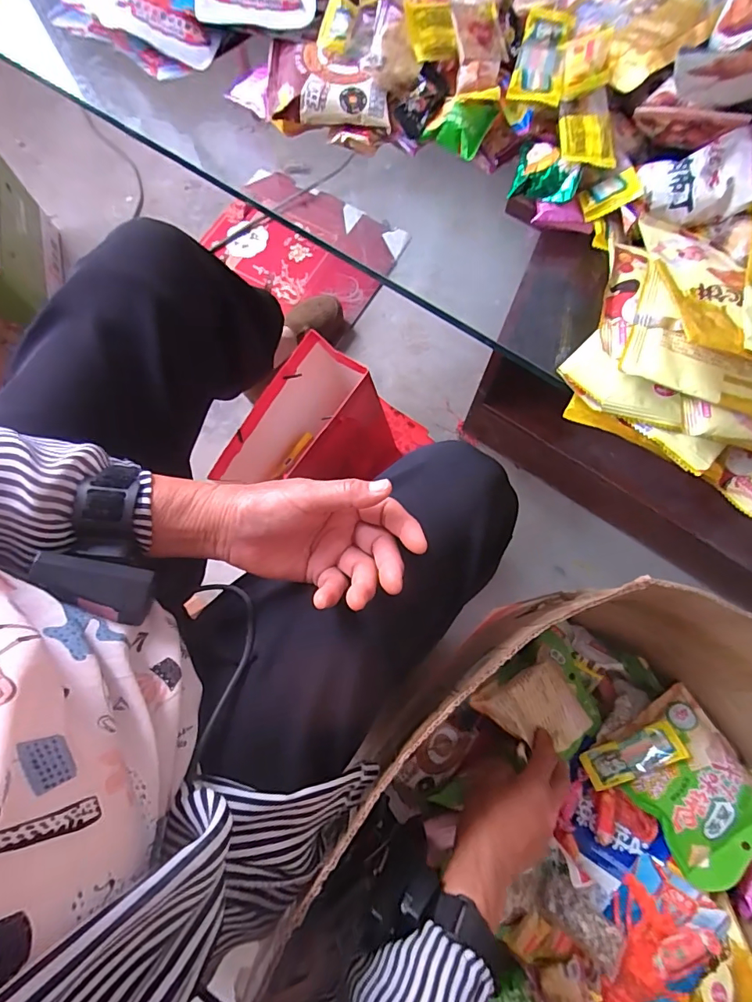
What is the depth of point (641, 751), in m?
0.48
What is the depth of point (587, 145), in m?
0.34
